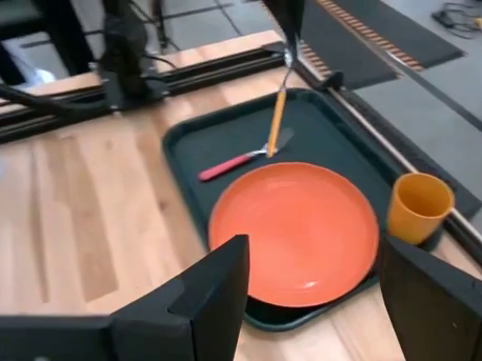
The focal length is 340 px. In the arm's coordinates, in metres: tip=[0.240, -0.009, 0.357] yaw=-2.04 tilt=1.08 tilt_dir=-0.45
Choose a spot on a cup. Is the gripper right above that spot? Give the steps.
Cup: pixel (423, 199)
Spot straight below the gripper: below the image
Error right in the image ≈ 0.189 m
Error up in the image ≈ 0.268 m
Image right, in the arm's axes = (cos(yaw), sin(yaw)) = (cos(-2.04), sin(-2.04)) = (-0.452, -0.892)
Image up, in the arm's axes = (-sin(yaw), cos(yaw)) = (0.892, -0.452)
Move = error right × image right + error up × image up = 0.189 × (-0.452, -0.892) + 0.268 × (0.892, -0.452) = (0.154, -0.290) m
Target = tip + move = (0.240, -0.009) + (0.154, -0.290) = (0.394, -0.299) m
Distance to move = √(0.154² + (-0.290)²) = 0.328 m
Lined up (within 0.02 m)? 0.328 ≥ 0.02, so no
